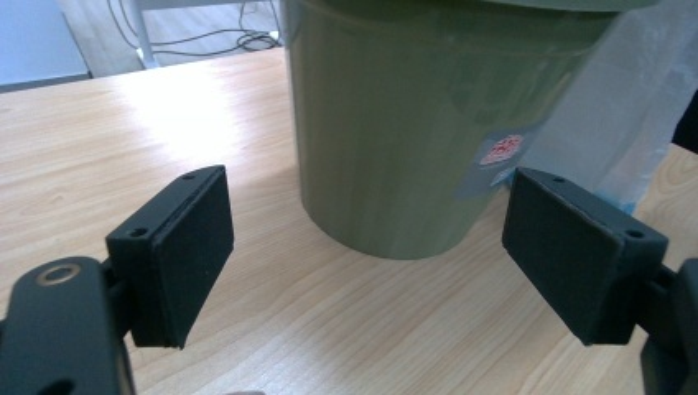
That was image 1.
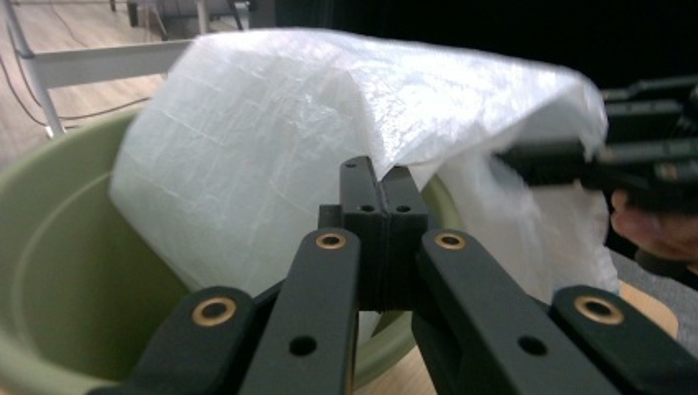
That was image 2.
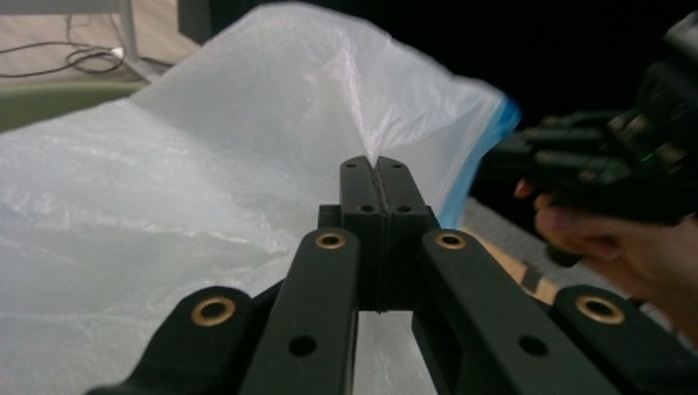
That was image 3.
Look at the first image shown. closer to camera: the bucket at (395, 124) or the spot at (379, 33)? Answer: the spot at (379, 33)
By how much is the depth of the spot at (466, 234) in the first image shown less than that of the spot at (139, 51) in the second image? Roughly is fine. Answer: 135 centimeters
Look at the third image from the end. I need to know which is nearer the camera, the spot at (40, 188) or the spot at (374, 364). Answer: the spot at (374, 364)
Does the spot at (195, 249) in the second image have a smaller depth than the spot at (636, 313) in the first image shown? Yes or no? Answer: no
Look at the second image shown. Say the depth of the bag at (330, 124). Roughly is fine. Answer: 16 centimeters
